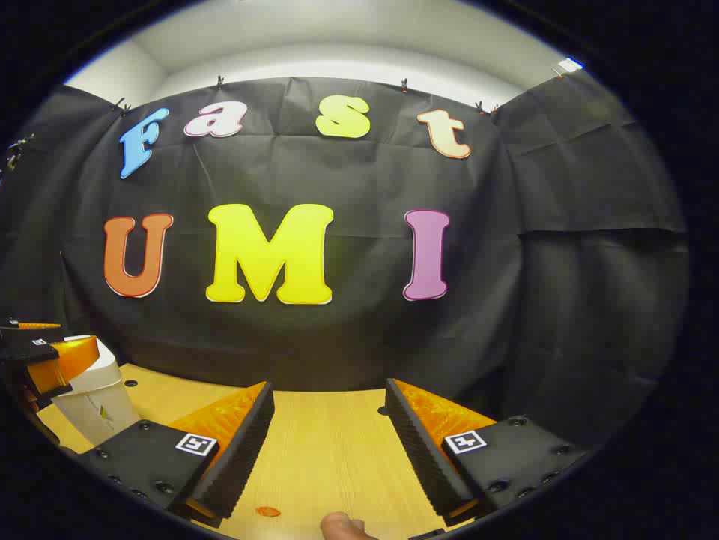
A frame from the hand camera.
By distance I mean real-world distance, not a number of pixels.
pixel (287, 335) to pixel (317, 238) dist ... 13.0 inches
pixel (326, 142) distance from lens ... 27.6 inches
range to pixel (317, 238) ... 26.2 inches
distance camera to pixel (337, 406) ... 24.6 inches
est. distance pixel (326, 142) to pixel (138, 310) ... 35.9 inches
excess range of pixel (513, 317) relative to pixel (138, 310) ... 7.7 inches
